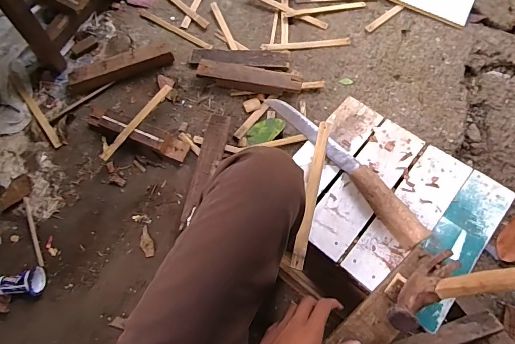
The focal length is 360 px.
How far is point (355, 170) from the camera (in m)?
0.628
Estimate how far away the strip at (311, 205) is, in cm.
62.4
